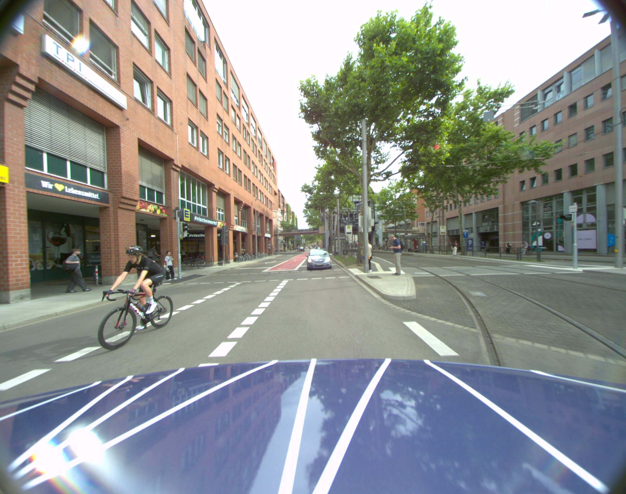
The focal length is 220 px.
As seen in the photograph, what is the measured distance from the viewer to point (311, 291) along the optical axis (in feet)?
28.2

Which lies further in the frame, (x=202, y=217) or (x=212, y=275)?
(x=202, y=217)

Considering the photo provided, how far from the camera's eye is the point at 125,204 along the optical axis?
1060cm

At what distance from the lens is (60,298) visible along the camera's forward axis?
8276 mm

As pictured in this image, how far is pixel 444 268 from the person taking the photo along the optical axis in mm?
14658

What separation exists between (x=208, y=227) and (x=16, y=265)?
12.7 metres

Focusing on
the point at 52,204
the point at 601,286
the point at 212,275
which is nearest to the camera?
the point at 601,286

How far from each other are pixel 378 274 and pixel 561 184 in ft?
90.8

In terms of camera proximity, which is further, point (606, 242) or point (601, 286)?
point (606, 242)

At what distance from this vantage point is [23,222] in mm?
7191

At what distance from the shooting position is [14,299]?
22.7 feet

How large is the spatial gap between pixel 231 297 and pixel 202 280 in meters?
6.32

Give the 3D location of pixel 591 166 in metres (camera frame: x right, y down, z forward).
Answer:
(28.18, -8.44, 22.38)

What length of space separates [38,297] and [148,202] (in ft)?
21.1

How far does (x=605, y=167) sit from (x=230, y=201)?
36093 mm

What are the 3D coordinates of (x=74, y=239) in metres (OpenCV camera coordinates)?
(-13.41, -0.58, 12.28)

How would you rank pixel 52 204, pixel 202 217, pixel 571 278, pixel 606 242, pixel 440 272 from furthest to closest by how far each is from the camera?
pixel 606 242 → pixel 202 217 → pixel 440 272 → pixel 571 278 → pixel 52 204

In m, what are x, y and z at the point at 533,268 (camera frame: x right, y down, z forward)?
(13.10, 1.15, 13.13)

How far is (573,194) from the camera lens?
25350mm

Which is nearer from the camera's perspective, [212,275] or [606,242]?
[212,275]

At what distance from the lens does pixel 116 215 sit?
33.7 feet

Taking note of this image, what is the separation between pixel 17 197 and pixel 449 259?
87.9 ft

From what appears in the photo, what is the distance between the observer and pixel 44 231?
10.9m
